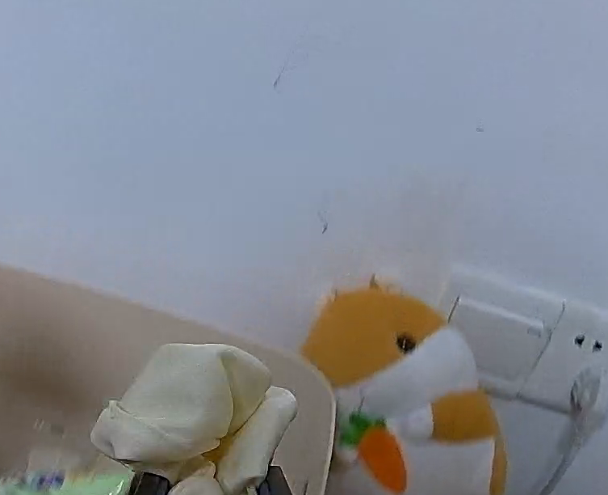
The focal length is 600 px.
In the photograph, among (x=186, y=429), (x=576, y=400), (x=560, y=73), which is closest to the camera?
(x=186, y=429)

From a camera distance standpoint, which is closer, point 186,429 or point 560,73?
point 186,429

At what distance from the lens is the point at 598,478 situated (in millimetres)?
433

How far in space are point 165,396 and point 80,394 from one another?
317 mm

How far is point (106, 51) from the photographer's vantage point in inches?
13.59

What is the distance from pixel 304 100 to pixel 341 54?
0.04 m

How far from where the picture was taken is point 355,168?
0.35 metres

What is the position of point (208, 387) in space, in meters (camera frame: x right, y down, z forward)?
(-0.019, 0.028, 0.117)

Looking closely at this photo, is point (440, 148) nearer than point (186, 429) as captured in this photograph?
No

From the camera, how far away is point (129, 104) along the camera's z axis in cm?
36.0

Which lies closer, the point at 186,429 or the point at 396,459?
the point at 186,429

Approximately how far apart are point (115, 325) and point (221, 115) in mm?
148

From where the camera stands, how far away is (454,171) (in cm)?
34.8

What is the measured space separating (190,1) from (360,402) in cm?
24.9

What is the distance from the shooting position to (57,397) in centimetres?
40.0

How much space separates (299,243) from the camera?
378 millimetres

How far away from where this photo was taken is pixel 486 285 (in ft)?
1.23

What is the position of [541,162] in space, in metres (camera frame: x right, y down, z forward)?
(0.142, -0.054, 0.340)

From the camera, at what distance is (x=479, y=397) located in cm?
34.6

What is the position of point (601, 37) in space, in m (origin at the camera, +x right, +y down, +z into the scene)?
(0.174, -0.126, 0.306)

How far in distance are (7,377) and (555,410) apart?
41.0 cm

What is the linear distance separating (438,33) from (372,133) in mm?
71

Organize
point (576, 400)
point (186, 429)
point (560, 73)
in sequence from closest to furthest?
point (186, 429) < point (560, 73) < point (576, 400)
